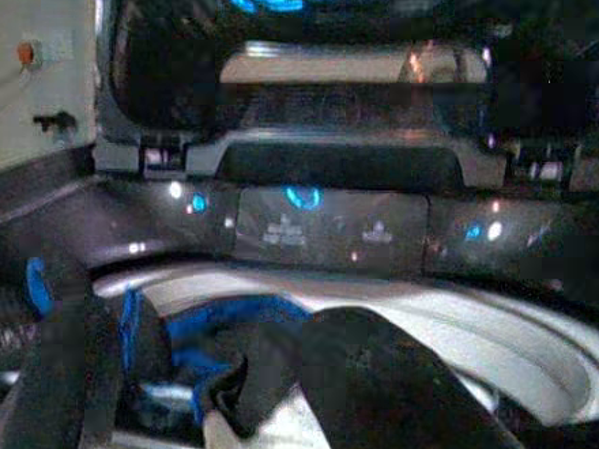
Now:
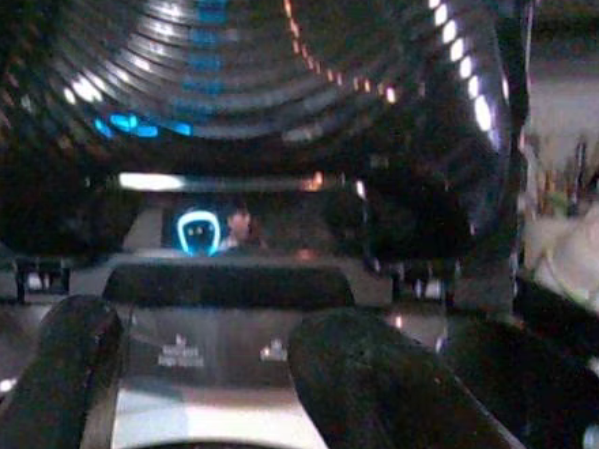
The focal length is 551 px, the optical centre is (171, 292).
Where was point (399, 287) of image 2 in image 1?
[513, 168]
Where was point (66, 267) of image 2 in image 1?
[184, 142]
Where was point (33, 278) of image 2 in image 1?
[153, 154]
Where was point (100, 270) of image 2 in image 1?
[215, 146]
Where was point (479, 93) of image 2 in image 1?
out of view
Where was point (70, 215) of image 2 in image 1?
[193, 89]
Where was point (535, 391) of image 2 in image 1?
out of view
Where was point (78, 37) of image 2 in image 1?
out of view
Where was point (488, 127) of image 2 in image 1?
out of view
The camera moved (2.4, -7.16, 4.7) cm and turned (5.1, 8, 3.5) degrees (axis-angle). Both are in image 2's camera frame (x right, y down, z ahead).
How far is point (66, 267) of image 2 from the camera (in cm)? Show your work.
In image 1: (184, 142)
Lens distortion: small
With the camera's turn undone = (184, 142) rotated by (-5.1, -8, -3.5) degrees = (100, 195)
Shift in y = 195 - 267 = -72 px
Pixels from centre = 195 - 292 = -97 px
Depth = (focal length × move down - pixels from centre × move ahead) / shift = (551 × (-7.16) - (-97) × 4.7) / (-72) = (-3945.16 - (-455.9)) / (-72) = -3489.26 / (-72) = 48.5 cm
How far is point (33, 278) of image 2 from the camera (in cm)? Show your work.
In image 1: (153, 154)
Lens distortion: small
With the camera's turn undone = (153, 154) rotated by (-5.1, -8, -3.5) degrees = (69, 207)
Shift in y = 207 - 278 = -71 px
Pixels from centre = 207 - 292 = -85 px
Depth = (focal length × move down - pixels from centre × move ahead) / shift = (551 × (-7.16) - (-85) × 4.7) / (-71) = (-3945.16 - (-399.5)) / (-71) = -3545.66 / (-71) = 49.9 cm
